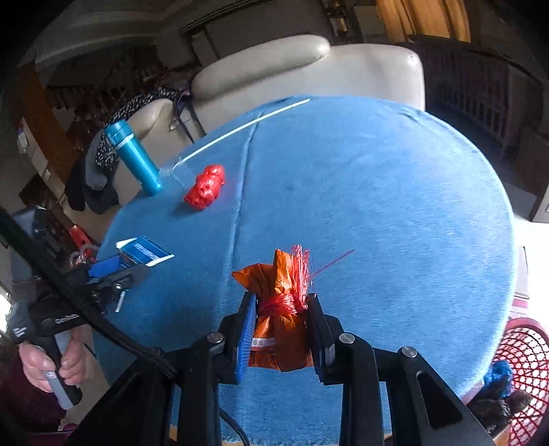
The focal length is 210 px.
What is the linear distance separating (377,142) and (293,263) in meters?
0.304

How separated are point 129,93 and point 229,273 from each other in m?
3.967

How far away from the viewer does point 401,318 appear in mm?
138

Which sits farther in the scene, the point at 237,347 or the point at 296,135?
the point at 296,135

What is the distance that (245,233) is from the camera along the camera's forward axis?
10.06 inches

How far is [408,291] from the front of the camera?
0.149 m

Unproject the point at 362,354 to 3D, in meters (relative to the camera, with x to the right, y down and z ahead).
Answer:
(0.031, 0.041, 0.065)

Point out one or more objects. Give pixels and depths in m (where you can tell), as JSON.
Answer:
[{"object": "dark speckled garment", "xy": [105, 157], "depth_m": 0.681}, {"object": "red plastic mesh basket", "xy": [525, 353]}, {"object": "cream leather sofa", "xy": [308, 69], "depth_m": 0.532}]

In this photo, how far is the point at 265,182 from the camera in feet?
1.044

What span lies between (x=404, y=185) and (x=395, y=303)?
0.155 m

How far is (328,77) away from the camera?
0.544 m

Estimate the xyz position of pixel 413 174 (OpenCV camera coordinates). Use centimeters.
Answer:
(18.1, -9.0, 23.0)

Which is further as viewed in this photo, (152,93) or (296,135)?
(152,93)

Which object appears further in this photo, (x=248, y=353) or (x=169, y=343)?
(x=169, y=343)

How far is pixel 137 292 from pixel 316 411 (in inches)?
10.95

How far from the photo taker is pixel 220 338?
76 millimetres

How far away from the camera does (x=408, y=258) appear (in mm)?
167

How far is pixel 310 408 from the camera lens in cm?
11.8
